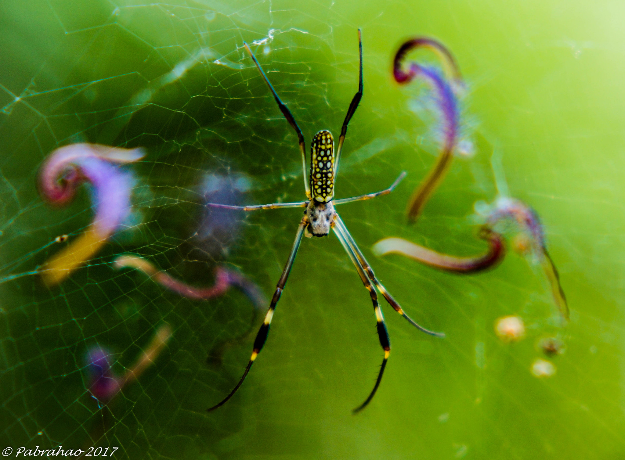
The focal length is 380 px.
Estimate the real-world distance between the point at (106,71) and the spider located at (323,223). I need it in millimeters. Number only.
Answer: 64
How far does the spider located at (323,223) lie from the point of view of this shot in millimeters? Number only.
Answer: 92
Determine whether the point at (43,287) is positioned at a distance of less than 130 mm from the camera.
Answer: yes
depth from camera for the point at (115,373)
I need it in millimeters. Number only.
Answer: 100
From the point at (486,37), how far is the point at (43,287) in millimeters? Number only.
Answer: 136
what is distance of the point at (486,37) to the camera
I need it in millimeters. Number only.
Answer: 112
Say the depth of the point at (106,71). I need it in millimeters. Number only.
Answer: 92
